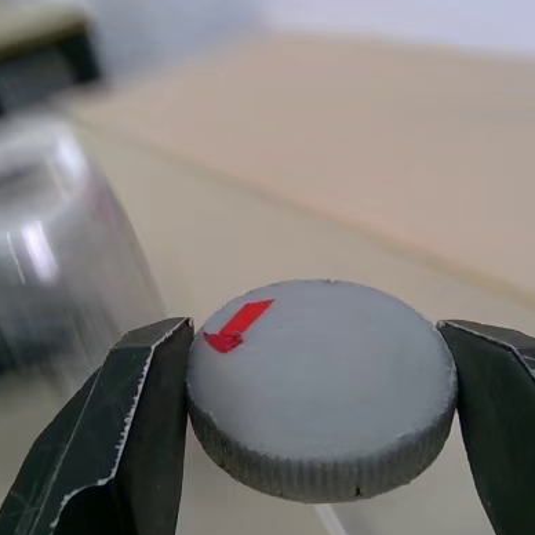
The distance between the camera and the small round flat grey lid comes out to 3 inches.
